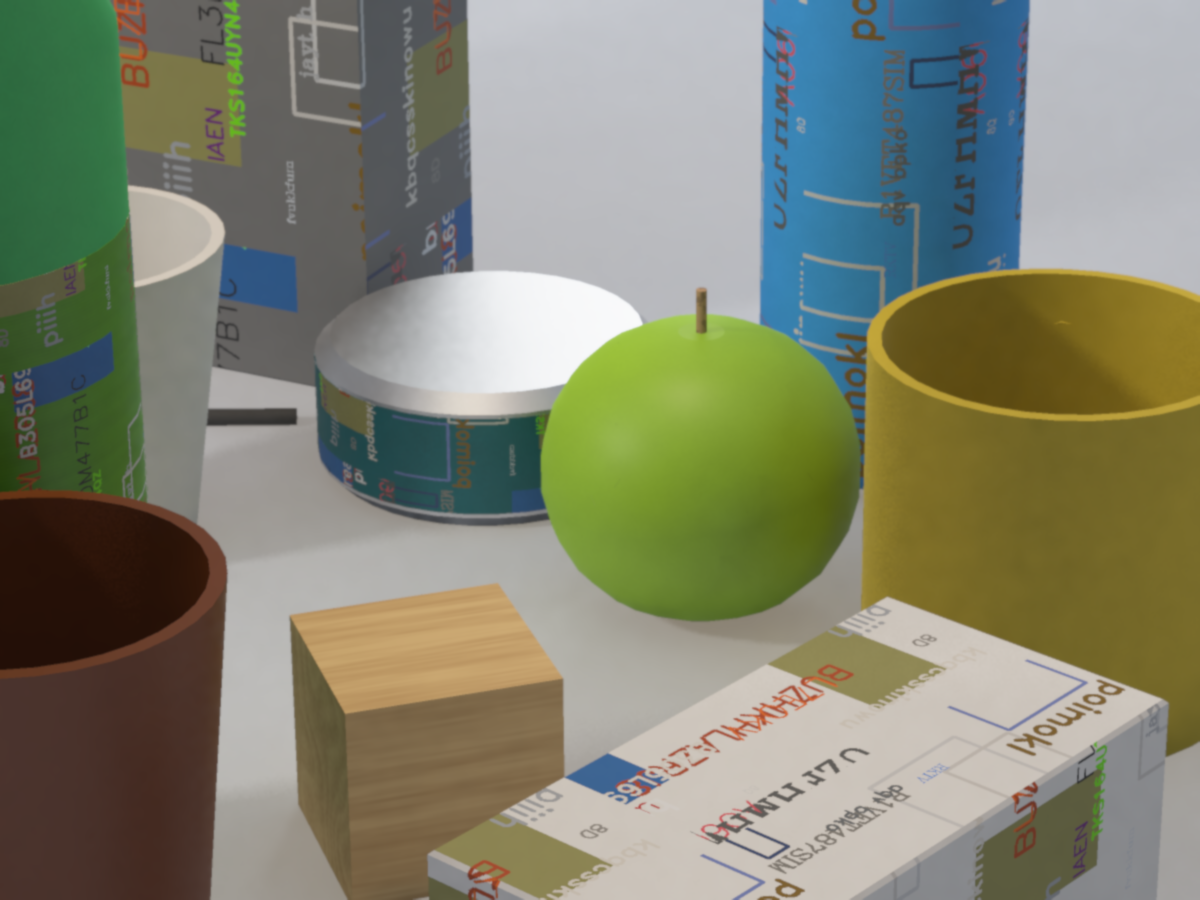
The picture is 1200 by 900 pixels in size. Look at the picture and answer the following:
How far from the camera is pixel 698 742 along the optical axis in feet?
2.23

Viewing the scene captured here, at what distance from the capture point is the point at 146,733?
0.63 m

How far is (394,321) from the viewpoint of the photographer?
952mm

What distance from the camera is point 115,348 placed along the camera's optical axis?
697mm

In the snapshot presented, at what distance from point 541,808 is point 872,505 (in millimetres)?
184

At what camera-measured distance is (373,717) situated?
0.75 m

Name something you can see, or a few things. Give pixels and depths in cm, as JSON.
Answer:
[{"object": "mug", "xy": [1043, 489], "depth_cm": 78.8}]

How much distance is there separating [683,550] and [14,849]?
24.4 centimetres

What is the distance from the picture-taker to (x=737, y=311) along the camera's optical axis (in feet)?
3.44

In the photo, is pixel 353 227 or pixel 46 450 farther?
pixel 353 227

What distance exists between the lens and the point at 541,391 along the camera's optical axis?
0.91 metres

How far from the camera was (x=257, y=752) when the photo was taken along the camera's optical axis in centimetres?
82.5

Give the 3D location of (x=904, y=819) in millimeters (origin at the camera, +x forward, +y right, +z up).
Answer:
(655, 52, -63)

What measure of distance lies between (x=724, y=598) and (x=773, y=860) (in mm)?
214

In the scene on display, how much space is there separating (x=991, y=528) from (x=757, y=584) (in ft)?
0.25

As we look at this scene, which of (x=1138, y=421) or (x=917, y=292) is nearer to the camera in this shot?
(x=1138, y=421)

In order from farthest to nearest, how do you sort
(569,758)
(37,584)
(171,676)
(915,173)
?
(915,173) → (569,758) → (37,584) → (171,676)

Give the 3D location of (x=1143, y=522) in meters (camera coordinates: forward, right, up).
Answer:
(0.793, 0.112, -0.015)
